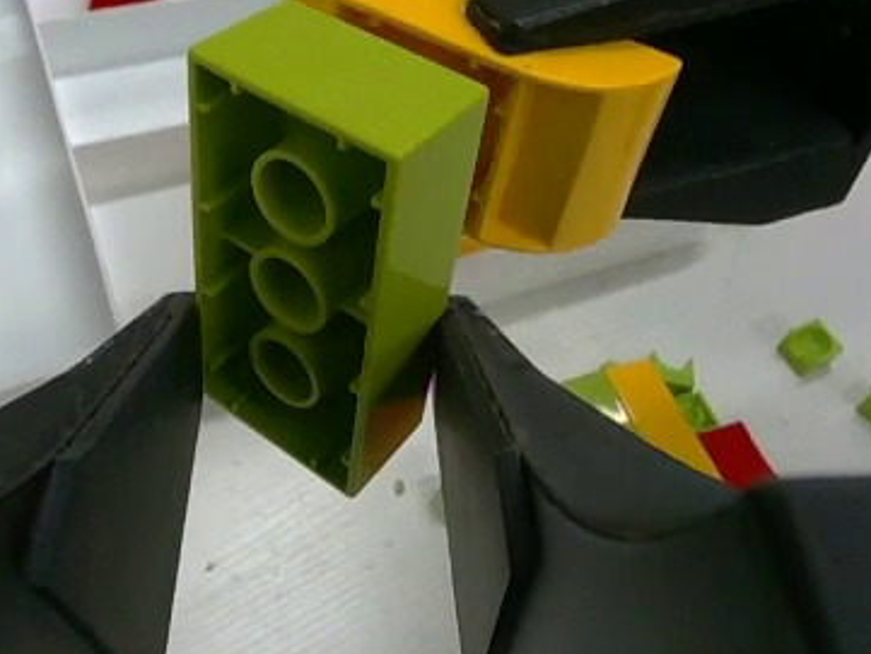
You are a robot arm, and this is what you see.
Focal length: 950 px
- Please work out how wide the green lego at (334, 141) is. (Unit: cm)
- 3.5 cm
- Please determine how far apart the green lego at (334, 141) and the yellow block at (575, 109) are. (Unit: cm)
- 3.8 cm
